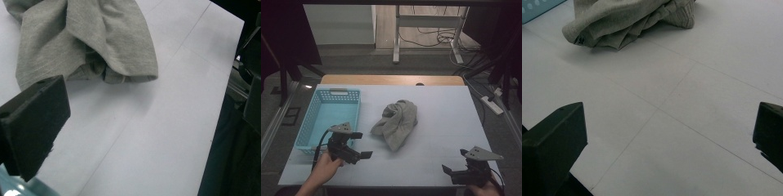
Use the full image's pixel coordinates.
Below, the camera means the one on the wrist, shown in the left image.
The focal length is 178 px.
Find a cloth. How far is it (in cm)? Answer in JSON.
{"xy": [83, 40], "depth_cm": 16.1}
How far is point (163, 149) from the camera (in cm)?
20.8
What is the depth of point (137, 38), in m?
0.205
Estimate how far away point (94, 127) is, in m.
0.194
